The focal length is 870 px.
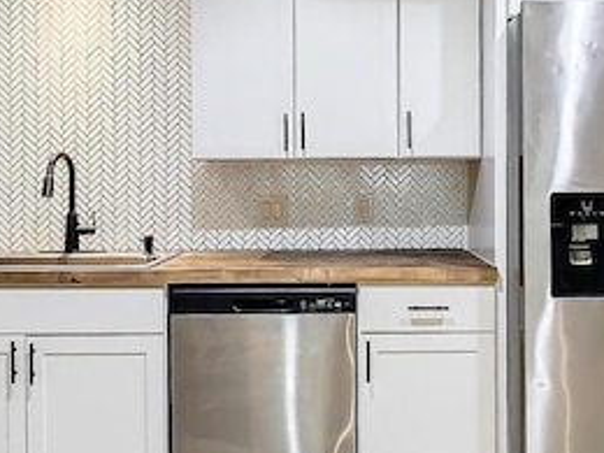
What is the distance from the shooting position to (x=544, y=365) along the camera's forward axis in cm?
269

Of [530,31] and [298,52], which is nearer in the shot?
[530,31]

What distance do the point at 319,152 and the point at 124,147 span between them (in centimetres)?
89

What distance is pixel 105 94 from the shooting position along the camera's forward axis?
362cm

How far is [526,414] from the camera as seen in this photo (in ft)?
8.93

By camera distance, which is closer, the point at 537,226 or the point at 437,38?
the point at 537,226

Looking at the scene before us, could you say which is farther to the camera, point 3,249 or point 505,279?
point 3,249

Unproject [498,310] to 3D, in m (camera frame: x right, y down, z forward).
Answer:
(0.66, 0.28, 2.90)

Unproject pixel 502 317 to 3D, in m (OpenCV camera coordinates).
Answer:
(0.68, 0.30, 2.89)

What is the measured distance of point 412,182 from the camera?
141 inches

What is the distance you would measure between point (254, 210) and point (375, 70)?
0.81m

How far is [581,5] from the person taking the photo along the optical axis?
259cm

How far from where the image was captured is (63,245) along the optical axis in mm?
3627

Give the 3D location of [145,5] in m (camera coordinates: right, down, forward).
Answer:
(-0.64, -0.92, 3.60)

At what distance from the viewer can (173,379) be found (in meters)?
2.97

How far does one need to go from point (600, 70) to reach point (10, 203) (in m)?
2.39

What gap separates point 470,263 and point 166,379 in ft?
3.68

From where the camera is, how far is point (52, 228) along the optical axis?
3.65 meters

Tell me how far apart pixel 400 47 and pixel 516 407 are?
1351 mm

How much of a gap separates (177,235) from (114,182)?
340mm

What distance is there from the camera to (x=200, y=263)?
3.12m
